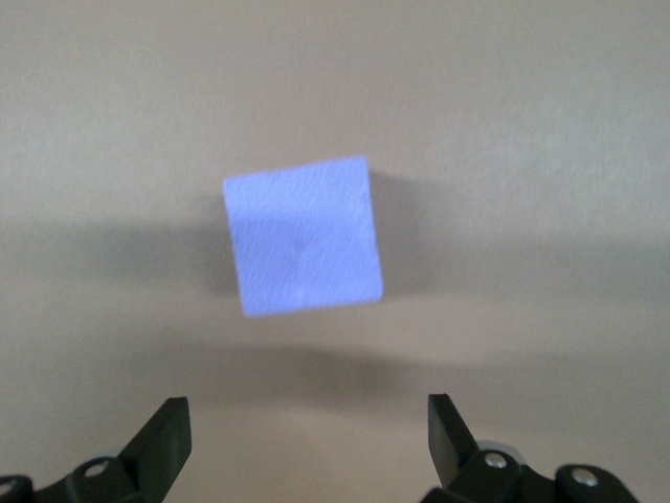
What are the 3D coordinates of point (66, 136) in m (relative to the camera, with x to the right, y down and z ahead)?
(-0.152, -0.065, 0.225)

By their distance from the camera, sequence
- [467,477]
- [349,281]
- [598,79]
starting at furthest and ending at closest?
[598,79]
[349,281]
[467,477]

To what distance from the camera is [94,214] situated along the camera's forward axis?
22.9 cm

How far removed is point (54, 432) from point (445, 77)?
12.05 inches

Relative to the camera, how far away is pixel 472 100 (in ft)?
0.688

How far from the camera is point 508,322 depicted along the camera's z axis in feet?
0.724

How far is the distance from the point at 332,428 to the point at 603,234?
0.183m

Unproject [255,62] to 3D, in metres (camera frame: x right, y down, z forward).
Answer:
(-0.044, -0.102, 0.215)

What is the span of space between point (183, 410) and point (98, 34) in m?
0.204

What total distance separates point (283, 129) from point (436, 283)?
4.62 inches

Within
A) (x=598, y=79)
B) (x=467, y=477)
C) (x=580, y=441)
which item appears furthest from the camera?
(x=580, y=441)

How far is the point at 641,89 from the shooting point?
0.670 ft

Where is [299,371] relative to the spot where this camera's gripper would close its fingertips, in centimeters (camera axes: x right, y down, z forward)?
(-1.1, 0.8, 6.8)

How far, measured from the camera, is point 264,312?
0.170 metres

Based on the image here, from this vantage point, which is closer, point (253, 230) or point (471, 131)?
point (253, 230)

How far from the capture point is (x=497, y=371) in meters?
0.224

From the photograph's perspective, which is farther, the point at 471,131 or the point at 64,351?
the point at 64,351

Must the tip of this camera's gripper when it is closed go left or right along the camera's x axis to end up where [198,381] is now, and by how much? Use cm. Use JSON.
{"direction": "left", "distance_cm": 7.1}

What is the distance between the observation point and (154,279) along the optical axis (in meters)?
0.231

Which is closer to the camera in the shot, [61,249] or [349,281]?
[349,281]

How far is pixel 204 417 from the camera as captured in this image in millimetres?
238

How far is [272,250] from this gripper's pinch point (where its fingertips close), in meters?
0.063

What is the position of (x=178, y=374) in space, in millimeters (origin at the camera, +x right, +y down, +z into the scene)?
(-93, 71, 236)

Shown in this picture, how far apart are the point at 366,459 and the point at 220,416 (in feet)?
0.293

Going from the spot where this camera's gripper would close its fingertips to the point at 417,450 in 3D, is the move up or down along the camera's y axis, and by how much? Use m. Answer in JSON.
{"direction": "down", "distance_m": 0.053}

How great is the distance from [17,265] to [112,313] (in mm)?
63

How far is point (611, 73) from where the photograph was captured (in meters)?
0.204
